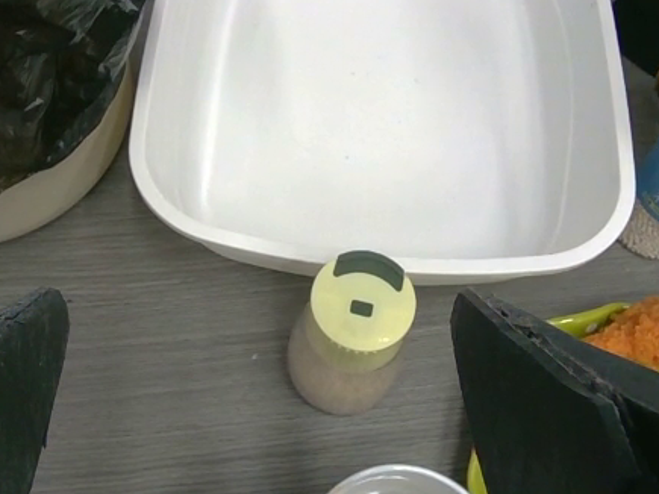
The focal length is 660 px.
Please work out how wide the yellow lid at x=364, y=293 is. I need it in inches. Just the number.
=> 1.8
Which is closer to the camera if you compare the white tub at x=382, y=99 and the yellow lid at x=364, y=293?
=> yellow lid
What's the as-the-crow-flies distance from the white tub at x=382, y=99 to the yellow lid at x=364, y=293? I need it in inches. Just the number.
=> 8.5
